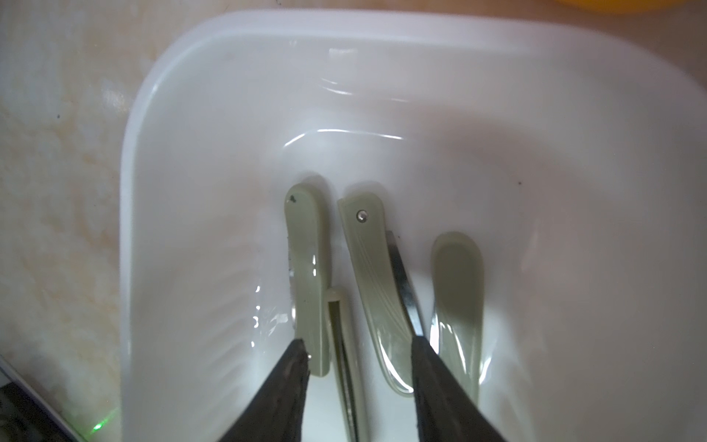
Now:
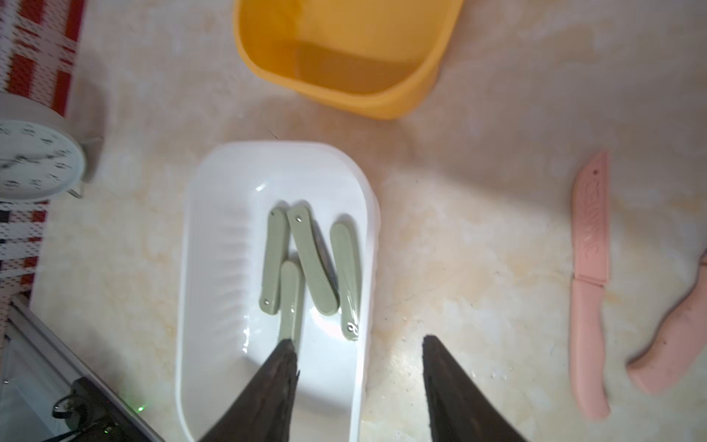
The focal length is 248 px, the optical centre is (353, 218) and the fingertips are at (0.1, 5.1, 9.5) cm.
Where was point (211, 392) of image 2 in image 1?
out of view
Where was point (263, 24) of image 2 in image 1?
out of view
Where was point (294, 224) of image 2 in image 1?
[350, 225]
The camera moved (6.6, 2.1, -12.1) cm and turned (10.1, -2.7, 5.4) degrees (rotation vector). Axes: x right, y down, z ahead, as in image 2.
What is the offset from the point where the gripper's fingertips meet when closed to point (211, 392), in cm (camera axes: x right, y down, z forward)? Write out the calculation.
Match in image 1: out of view, so can't triangulate
Estimated depth ≈ 23.3 cm
Right of the camera ≈ -13.5 cm
Down from the camera ≈ 15.3 cm
From the fingertips = (right, down, depth) - fingertips = (-13.5, 15.3, 23.3) - (0.1, 5.1, 9.5) = (-13.6, 10.2, 13.8) cm
Between the fingers? no
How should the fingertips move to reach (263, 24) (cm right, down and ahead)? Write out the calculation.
Match in image 1: out of view, so can't triangulate
Estimated depth ≈ 20.8 cm
Right of the camera ≈ -7.6 cm
Down from the camera ≈ -15.2 cm
From the fingertips = (right, down, depth) - fingertips = (-7.6, -15.2, 20.8) - (0.1, 5.1, 9.5) = (-7.7, -20.3, 11.3) cm
Between the fingers? no
